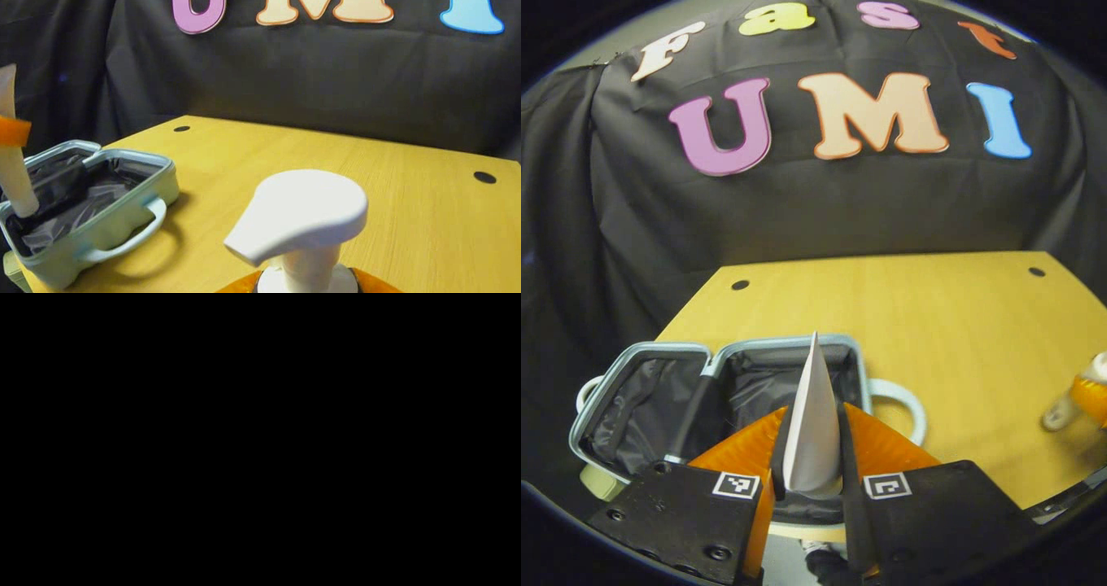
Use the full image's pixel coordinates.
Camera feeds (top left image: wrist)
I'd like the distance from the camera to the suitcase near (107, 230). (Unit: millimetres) 326mm
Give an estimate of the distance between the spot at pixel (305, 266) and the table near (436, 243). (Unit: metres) 0.343m
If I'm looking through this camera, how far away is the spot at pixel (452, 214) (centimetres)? 35.3cm
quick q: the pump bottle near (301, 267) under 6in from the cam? yes
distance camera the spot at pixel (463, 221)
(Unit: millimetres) 328mm
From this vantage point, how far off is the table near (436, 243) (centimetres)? 29.9cm
